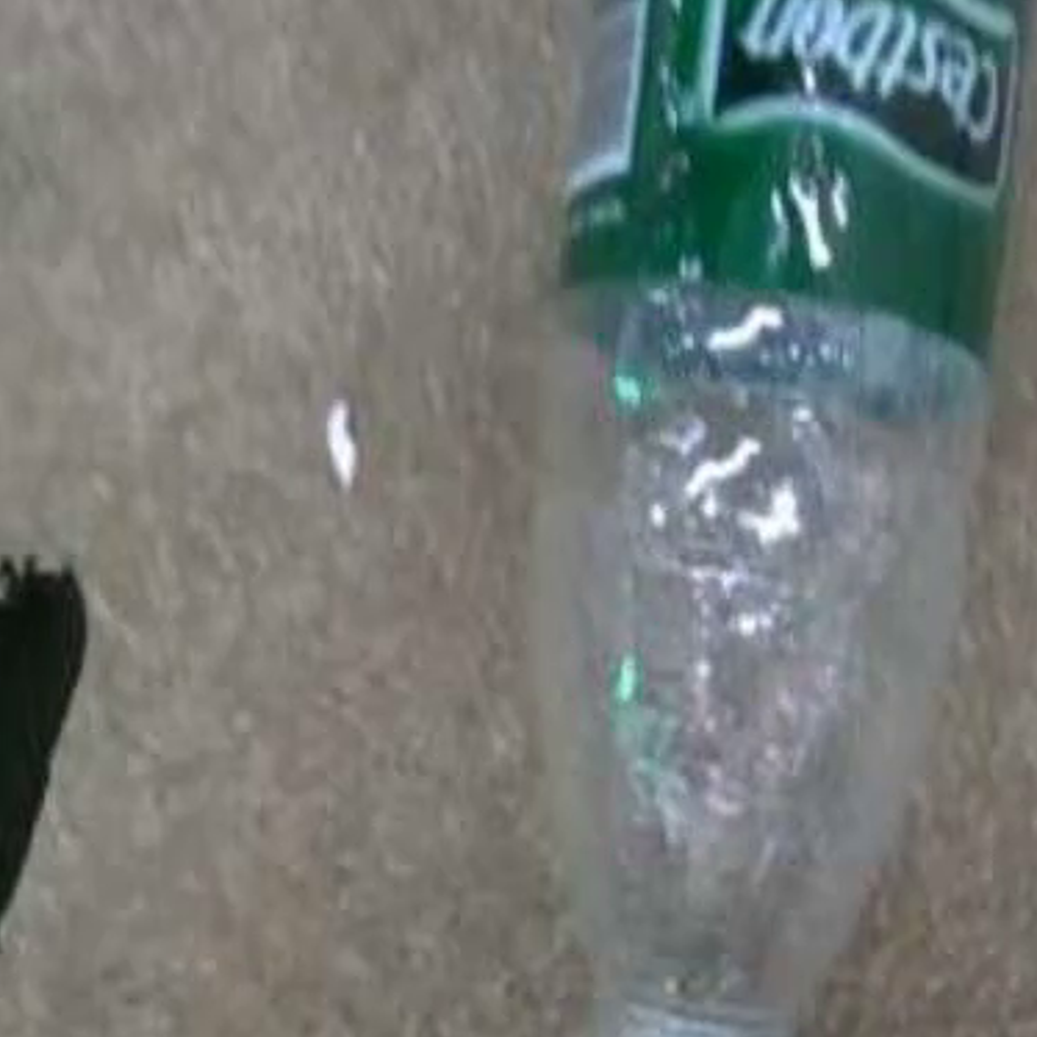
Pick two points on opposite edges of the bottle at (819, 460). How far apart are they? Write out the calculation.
Physical size ≈ 6.0 cm
Endpoints: (541, 428), (974, 478)
Size in the image = √((974 - 541)² + (478 - 428)²) = 436 px
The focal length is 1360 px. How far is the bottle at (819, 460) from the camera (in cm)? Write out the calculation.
Distance from the camera = focal length × physical size / size in the image = 1360 × 6.0 / 436 = 18.7 cm
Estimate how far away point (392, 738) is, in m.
0.221
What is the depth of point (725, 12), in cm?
16.9
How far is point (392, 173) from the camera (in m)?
0.232
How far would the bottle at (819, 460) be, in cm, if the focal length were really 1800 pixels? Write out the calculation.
Distance from the camera = focal length × physical size / size in the image = 1800 × 6.0 / 436 = 24.8 cm
